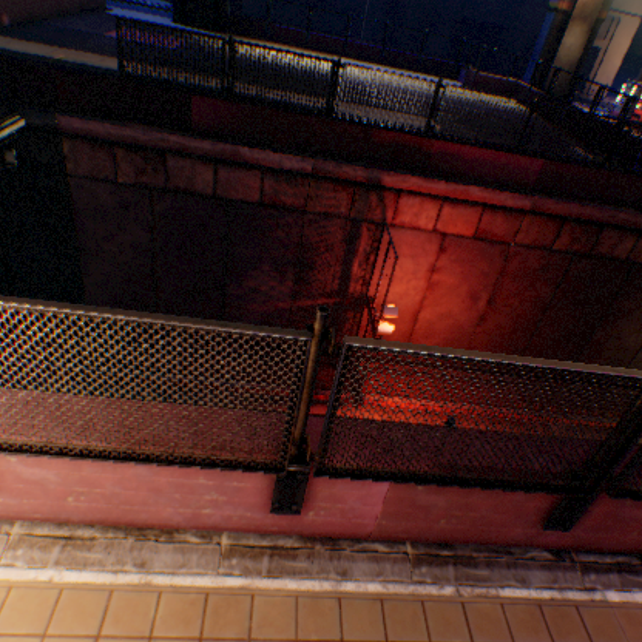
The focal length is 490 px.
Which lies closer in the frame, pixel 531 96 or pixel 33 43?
pixel 33 43

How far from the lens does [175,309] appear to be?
15.2 m

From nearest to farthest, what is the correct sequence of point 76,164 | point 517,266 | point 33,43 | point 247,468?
1. point 247,468
2. point 76,164
3. point 517,266
4. point 33,43

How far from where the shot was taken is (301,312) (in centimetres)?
1542

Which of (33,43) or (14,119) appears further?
(33,43)

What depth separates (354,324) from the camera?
620 inches

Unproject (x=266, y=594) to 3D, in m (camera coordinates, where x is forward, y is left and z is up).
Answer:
(3.70, 0.42, -2.15)

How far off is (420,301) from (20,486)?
1299 centimetres

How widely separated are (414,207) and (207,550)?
11.5 meters

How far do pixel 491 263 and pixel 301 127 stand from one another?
6.63 m

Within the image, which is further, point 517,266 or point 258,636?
point 517,266

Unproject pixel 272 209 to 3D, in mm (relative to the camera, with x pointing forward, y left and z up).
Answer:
(13612, 1274, 2944)

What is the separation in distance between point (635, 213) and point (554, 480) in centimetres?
1317

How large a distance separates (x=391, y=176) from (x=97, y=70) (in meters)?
10.7

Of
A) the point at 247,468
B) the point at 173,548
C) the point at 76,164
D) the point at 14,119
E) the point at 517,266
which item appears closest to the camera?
the point at 247,468

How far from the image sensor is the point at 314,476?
3.38 meters

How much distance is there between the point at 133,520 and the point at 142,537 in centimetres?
16

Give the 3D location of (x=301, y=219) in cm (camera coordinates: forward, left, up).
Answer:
(1379, 50, 270)

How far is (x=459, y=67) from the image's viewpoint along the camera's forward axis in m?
32.1

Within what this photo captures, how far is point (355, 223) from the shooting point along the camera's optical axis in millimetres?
13895

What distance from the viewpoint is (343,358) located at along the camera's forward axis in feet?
9.23

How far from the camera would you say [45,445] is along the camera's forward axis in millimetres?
3183

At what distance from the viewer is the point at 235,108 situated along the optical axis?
12.4 meters
